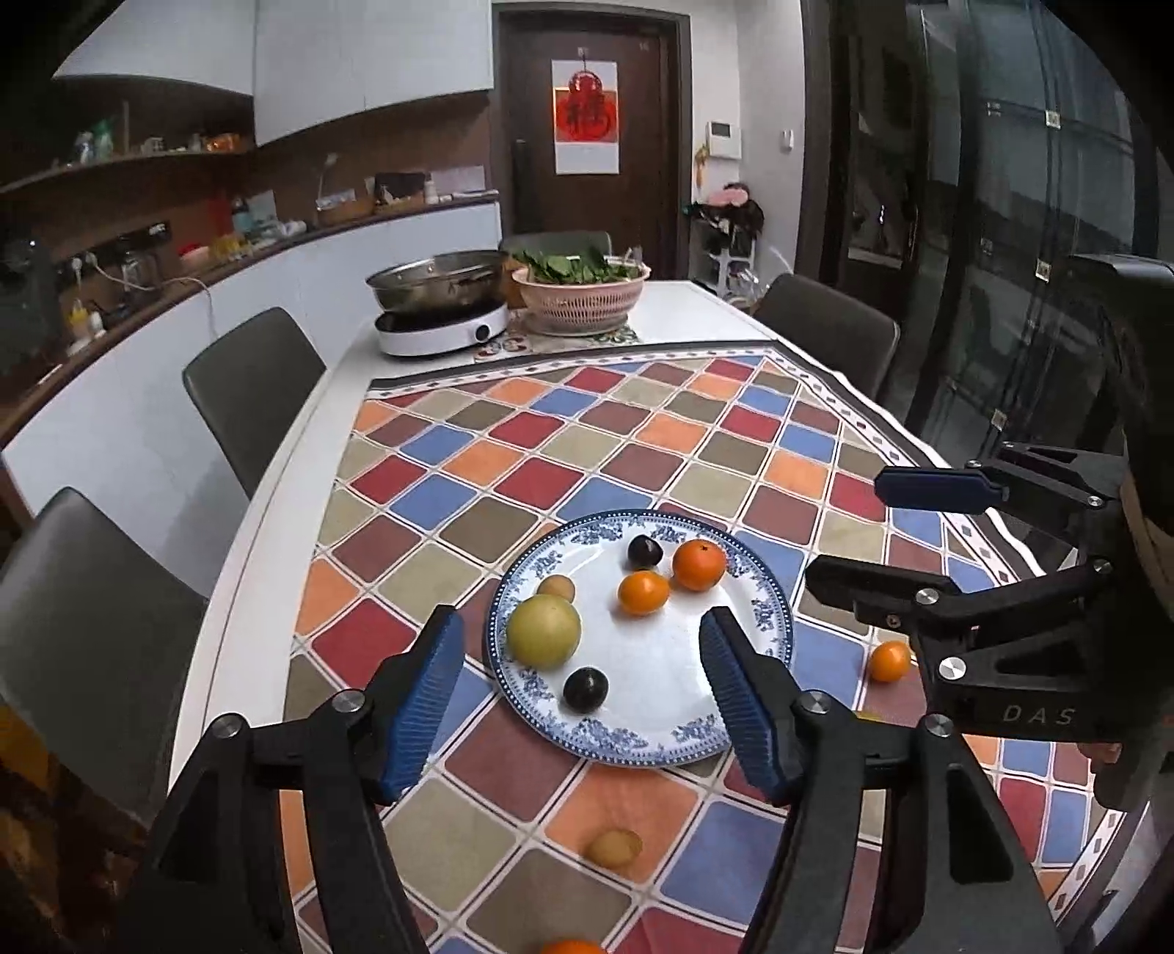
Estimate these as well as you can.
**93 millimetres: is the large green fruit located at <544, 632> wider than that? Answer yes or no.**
No.

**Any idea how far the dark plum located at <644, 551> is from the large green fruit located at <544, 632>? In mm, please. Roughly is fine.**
113

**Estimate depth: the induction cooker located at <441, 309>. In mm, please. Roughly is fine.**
682

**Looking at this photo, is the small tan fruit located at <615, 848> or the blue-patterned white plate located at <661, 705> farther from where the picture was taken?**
blue-patterned white plate

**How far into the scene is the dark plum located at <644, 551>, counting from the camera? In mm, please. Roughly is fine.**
346

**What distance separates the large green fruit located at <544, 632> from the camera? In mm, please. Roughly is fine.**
269

